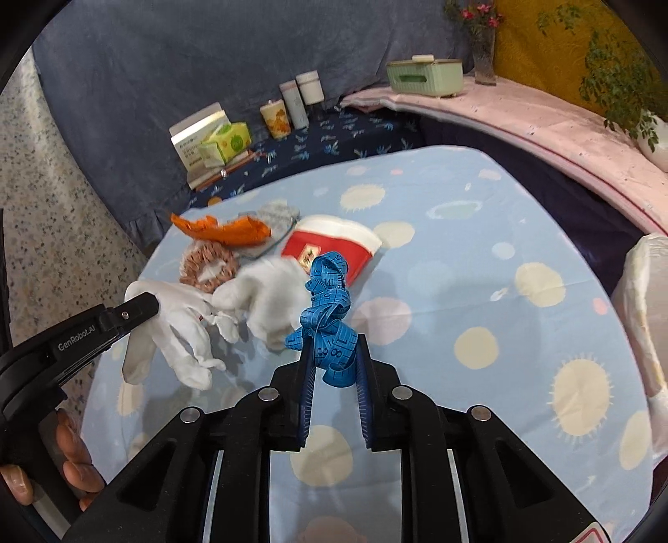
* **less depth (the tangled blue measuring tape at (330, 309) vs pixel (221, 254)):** The tangled blue measuring tape at (330, 309)
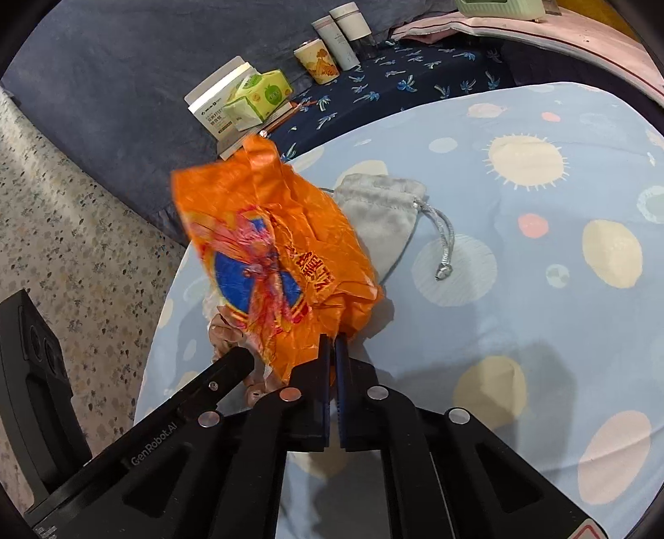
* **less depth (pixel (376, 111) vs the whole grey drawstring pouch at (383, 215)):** The whole grey drawstring pouch at (383, 215)
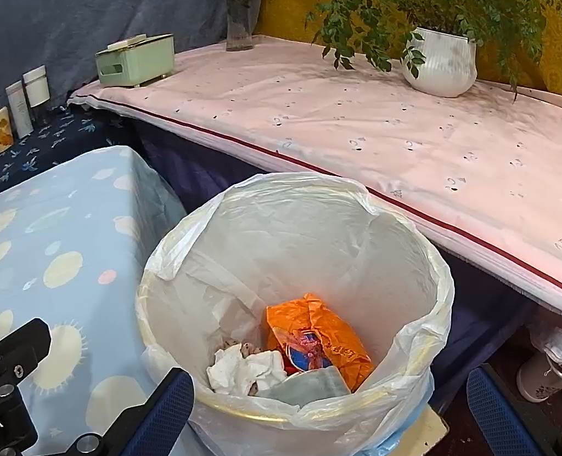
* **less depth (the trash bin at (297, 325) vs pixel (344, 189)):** Pixel (344, 189)
